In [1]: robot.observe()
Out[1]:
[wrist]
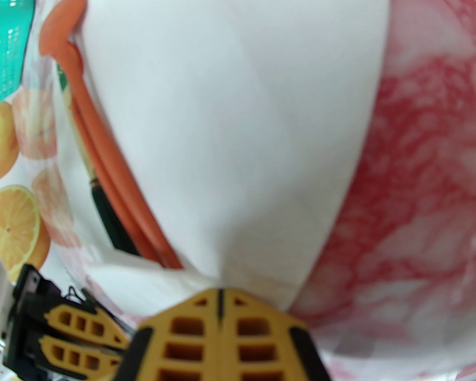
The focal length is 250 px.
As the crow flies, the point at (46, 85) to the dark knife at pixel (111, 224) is fifteen centimetres.
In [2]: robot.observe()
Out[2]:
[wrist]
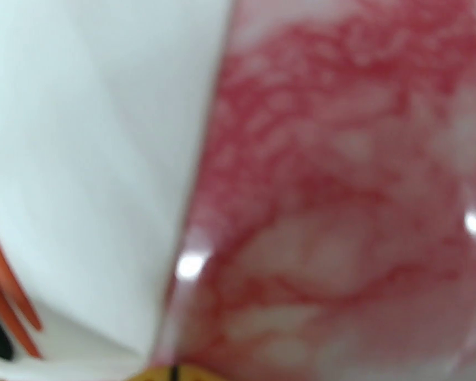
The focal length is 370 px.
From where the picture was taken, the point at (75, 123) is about eight centimetres away.
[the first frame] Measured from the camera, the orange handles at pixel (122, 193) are ten centimetres away.
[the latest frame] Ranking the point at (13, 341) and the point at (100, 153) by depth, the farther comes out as the point at (13, 341).
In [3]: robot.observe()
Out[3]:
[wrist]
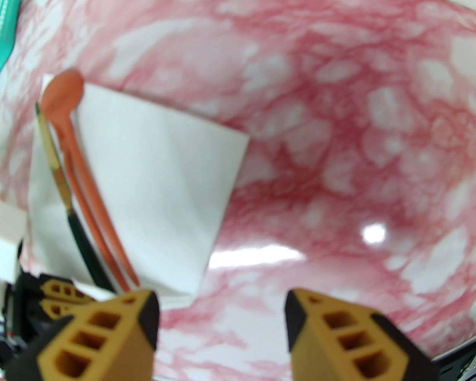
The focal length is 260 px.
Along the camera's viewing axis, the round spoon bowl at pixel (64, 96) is fourteen centimetres out.
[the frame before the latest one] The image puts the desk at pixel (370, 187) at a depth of six centimetres.
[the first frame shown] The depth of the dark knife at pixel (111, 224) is twelve centimetres.
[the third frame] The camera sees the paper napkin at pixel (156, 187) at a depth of fifteen centimetres.
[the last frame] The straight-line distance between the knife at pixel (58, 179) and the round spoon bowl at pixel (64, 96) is seven centimetres.
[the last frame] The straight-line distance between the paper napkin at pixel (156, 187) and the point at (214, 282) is seven centimetres.
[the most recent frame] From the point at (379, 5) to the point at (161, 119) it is fourteen centimetres.
